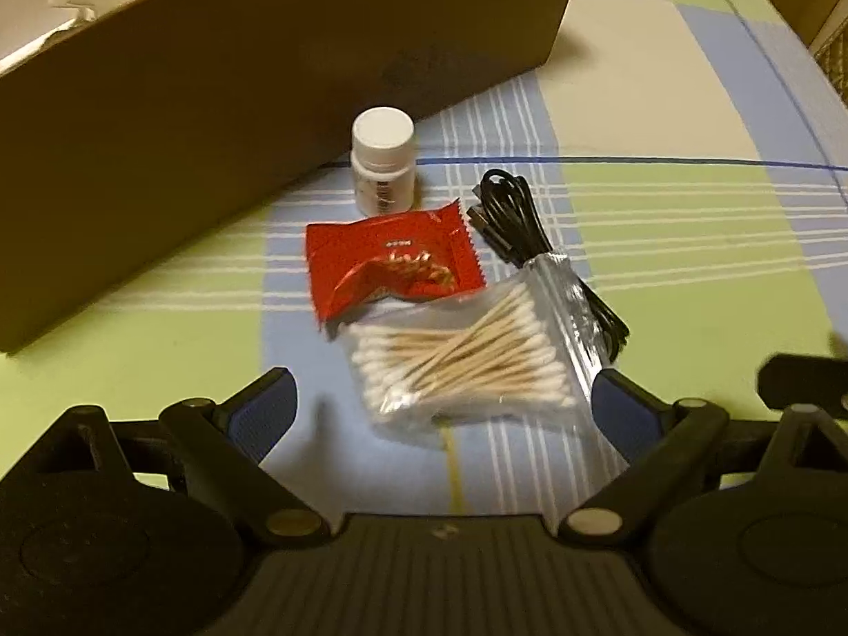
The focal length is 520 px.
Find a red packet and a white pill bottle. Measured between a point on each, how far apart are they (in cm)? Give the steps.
Red packet: pixel (414, 256), depth ≈ 19.1 cm
White pill bottle: pixel (383, 137), depth ≈ 19.9 cm
Difference across the image ≈ 4.8 cm
Depth difference = 19.9 - 19.1 = 0.8 cm
Distance = √(difference across the image² + depth difference²) = √(4.8² + 0.8²) = 4.9 cm
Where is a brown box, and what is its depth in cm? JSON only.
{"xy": [57, 172], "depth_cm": 13.4}
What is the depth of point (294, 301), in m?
0.207
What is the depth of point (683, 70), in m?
0.318
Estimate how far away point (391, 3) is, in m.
0.182
